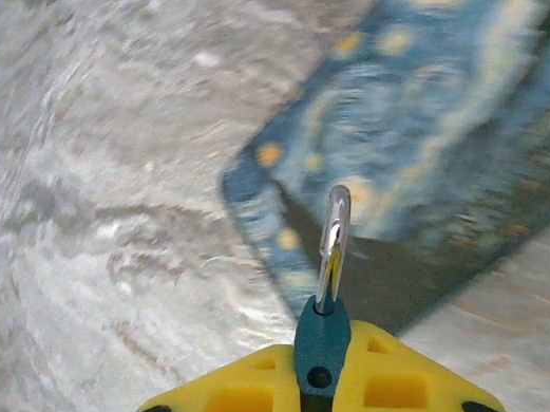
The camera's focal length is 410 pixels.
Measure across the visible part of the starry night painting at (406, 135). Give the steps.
True size ≈ 12.6 cm
Endpoints: (323, 62), (524, 240)
Apparent size = √((524 − 323)² + (240 − 62)²) = 268 px
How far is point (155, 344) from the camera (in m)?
0.357
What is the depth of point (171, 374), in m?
0.344
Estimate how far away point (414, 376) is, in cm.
7.1
